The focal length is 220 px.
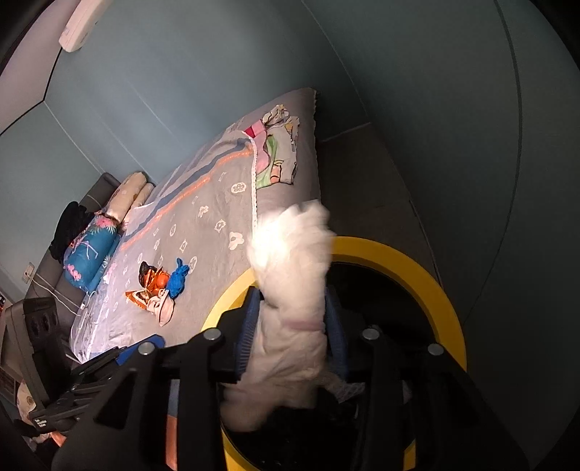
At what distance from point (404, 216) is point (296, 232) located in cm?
84.6

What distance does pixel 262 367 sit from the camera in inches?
3.75

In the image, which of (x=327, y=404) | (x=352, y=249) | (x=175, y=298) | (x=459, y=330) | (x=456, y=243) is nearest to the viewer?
(x=327, y=404)

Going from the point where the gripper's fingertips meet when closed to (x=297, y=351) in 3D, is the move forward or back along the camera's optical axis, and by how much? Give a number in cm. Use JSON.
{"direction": "back", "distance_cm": 3.3}

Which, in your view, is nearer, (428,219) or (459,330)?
(459,330)

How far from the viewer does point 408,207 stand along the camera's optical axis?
84.7 centimetres

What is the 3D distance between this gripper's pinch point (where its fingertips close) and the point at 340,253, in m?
0.103

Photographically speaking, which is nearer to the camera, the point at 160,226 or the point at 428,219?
the point at 428,219

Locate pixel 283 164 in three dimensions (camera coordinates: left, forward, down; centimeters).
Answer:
(2.2, 58.8, -19.4)

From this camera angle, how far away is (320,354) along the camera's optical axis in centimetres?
9.9

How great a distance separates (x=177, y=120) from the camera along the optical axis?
151.4cm

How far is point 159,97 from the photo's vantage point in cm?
133.9

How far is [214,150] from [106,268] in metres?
1.377

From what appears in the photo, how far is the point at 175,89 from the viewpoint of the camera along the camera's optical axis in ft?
4.261

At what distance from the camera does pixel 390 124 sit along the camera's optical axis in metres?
0.750

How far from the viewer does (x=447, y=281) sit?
0.540 metres

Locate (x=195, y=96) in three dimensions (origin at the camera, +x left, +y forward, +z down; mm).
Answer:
(747, 1365, -1079)

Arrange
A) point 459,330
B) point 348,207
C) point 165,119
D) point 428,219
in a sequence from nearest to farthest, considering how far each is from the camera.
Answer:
point 459,330 → point 428,219 → point 348,207 → point 165,119

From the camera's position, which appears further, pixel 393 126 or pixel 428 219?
pixel 393 126

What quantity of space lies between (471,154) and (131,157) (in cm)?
258.2

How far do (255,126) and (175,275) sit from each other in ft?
2.137

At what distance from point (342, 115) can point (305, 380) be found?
169.2 centimetres

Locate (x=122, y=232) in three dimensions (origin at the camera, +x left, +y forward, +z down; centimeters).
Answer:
(152.7, 159.3, -2.8)

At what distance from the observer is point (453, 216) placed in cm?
38.4

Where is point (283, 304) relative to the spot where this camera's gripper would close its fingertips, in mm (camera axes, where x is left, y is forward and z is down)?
(5, -23, -2)

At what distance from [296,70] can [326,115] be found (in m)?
0.408

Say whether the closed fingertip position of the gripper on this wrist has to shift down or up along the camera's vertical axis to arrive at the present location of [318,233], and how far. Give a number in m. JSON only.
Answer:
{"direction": "up", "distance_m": 0.037}
